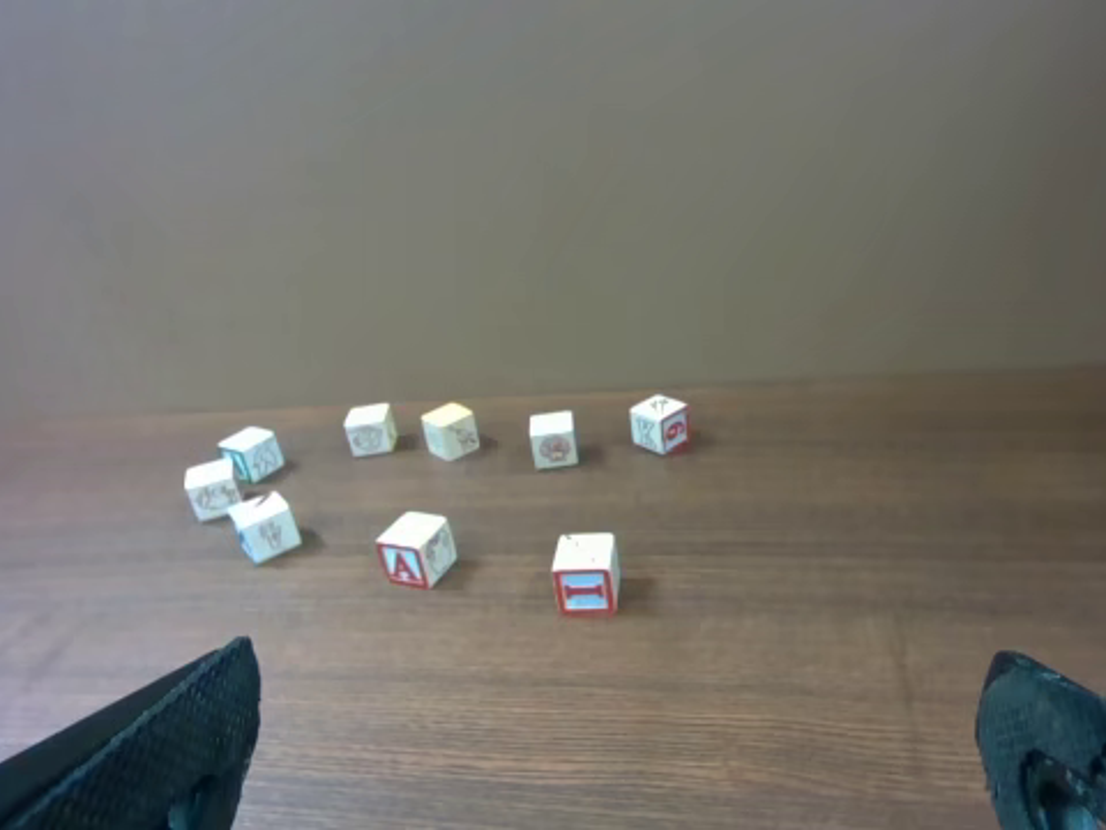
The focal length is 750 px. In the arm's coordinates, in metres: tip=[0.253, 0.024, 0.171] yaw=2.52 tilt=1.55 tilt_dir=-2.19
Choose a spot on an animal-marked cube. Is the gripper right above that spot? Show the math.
Animal-marked cube: at (413, 545)
Where the gripper would land: below the picture
Offset right in the picture ≈ -0.130 m
Offset up in the picture ≈ 0.265 m
Picture right, in the arm's axes = (cos(yaw), sin(yaw)) = (cos(2.52), sin(2.52)) = (-0.813, 0.582)
Picture up, in the arm's axes = (-sin(yaw), cos(yaw)) = (-0.582, -0.813)
Move = offset right · picture right + offset up · picture up = -0.130 · (-0.813, 0.582) + 0.265 · (-0.582, -0.813) = (-0.049, -0.291) m
Goal = tip + move = (0.253, 0.024) + (-0.049, -0.291) = (0.204, -0.267) m
Distance to move = √((-0.049)² + (-0.291)²) = 0.295 m
Lined up (within 0.02 m)? 0.295 ≥ 0.02, so no
